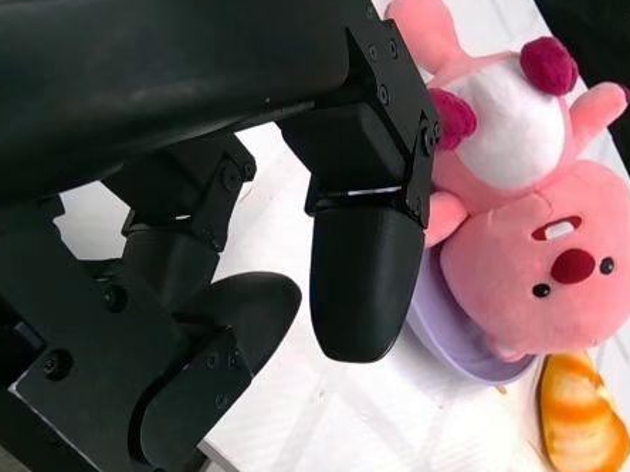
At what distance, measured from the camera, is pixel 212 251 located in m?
0.14

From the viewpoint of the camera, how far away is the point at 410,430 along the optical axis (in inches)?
12.37

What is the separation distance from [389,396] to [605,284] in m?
0.13

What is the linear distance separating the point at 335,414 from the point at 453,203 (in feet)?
0.43

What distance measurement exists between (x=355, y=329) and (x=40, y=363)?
0.223 feet

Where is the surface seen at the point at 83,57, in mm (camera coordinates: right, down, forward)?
(-24, -18, 59)

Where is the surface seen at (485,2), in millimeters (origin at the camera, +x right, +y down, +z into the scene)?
(145, -199, 464)

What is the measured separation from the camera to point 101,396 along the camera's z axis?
0.08 meters

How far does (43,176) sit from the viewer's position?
62mm

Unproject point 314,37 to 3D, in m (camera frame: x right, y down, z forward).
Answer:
(0.000, -0.032, 0.089)

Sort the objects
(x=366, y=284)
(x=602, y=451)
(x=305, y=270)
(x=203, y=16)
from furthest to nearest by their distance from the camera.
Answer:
1. (x=602, y=451)
2. (x=305, y=270)
3. (x=366, y=284)
4. (x=203, y=16)

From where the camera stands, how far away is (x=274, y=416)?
0.25m

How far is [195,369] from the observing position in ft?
0.32

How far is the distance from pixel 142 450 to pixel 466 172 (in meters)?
0.25

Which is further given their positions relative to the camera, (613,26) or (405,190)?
(613,26)

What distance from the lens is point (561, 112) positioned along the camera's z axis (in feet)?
0.95

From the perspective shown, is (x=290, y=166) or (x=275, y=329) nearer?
(x=275, y=329)

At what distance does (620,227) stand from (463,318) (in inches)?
4.35

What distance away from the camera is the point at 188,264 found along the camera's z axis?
13.5 centimetres

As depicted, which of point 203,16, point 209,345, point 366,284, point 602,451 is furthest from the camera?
point 602,451

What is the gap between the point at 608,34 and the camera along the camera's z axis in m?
0.80

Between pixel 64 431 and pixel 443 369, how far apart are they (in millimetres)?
294
